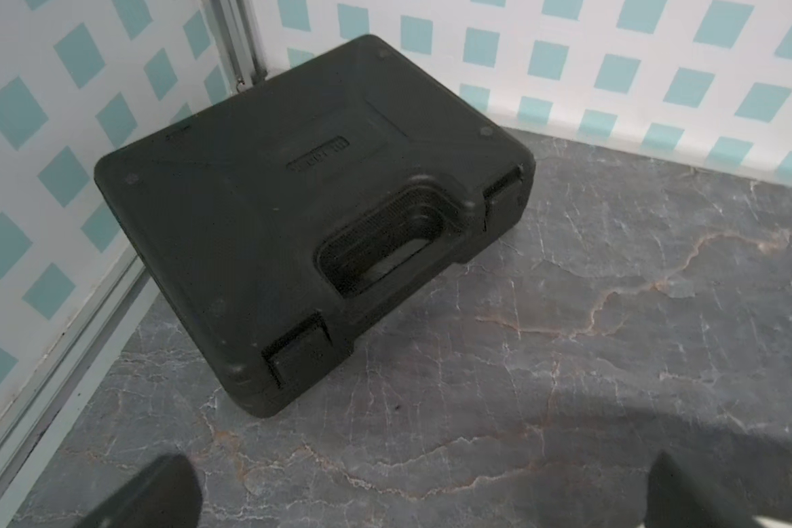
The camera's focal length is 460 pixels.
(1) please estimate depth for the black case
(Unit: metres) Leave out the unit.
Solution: 0.290
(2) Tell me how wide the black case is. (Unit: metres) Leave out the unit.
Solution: 0.233
